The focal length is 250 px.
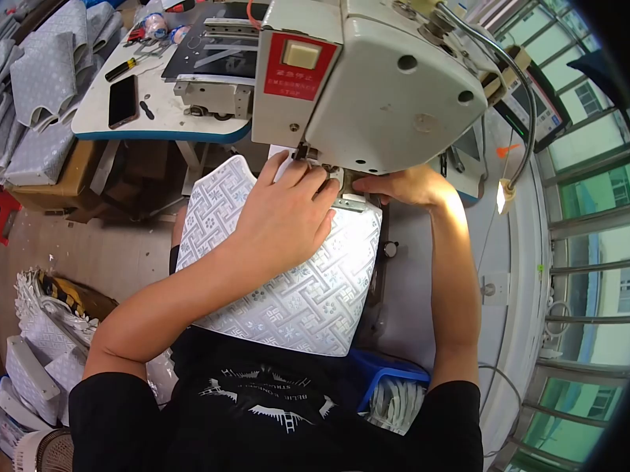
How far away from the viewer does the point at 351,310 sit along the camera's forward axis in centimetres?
32.5

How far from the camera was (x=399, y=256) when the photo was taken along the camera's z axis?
1.098 meters

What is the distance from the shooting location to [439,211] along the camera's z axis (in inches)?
11.06

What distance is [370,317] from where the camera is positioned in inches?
42.58

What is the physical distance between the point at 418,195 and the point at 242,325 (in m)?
0.286

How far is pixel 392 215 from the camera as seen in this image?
121.8cm

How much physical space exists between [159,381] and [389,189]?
1.210 metres

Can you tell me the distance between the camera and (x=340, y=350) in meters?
0.312

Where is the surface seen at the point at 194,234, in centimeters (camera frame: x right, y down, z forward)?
(-17.9, -0.3, 33.4)

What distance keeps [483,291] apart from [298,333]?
0.555 metres

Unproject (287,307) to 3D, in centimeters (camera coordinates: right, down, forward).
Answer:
(-3.4, 9.3, 30.7)

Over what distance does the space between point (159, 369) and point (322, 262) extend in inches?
40.75

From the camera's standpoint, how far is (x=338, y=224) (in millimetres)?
336

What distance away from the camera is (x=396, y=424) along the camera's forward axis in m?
0.451

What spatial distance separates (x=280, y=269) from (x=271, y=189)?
0.087m

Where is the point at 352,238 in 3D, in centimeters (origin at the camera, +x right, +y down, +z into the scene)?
(5.3, 0.3, 34.3)

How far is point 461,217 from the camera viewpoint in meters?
0.279

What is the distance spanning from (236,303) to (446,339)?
0.311 metres
